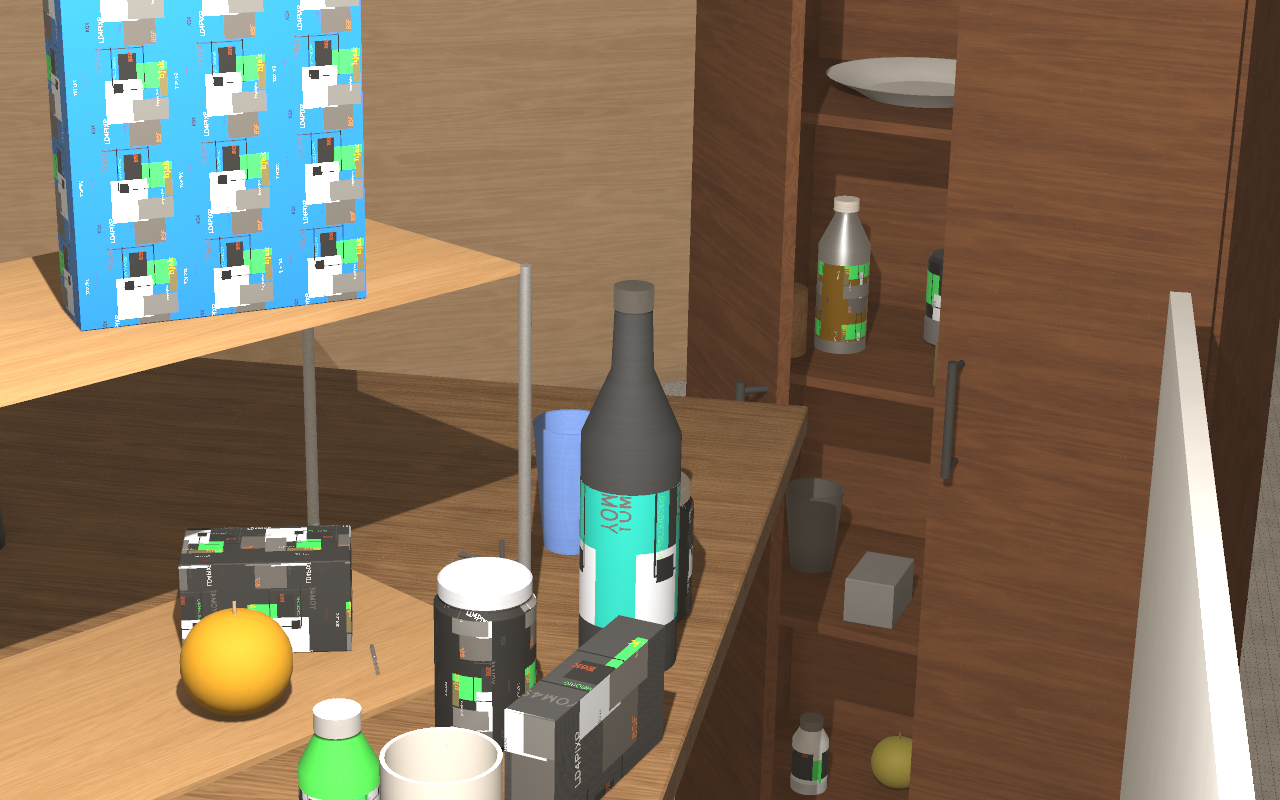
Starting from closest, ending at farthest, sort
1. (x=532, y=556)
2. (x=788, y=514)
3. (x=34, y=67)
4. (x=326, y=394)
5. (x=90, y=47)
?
(x=90, y=47)
(x=532, y=556)
(x=326, y=394)
(x=788, y=514)
(x=34, y=67)

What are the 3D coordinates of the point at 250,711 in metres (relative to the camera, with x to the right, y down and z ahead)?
(-0.280, 0.224, 1.651)

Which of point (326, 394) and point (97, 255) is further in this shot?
point (326, 394)

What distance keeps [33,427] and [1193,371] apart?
1107mm

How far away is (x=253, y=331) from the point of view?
1.52m

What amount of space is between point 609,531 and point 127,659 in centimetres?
38.4

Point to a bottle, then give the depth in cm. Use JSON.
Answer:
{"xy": [338, 756], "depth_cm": 141.6}

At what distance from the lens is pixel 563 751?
1506mm

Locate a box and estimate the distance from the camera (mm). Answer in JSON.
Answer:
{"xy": [273, 580], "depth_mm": 1749}

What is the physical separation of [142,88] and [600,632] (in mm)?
486

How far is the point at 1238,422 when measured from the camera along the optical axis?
258.0cm

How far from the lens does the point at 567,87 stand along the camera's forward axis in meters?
4.31

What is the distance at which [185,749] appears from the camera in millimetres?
1620

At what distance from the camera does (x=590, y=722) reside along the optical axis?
60.56 inches

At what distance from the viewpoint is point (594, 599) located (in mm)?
1741

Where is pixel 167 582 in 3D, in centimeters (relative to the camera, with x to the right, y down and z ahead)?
(-39.2, 15.1, 190.6)

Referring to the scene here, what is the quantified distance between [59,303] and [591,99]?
2.82m

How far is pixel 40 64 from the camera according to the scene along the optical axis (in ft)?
13.13
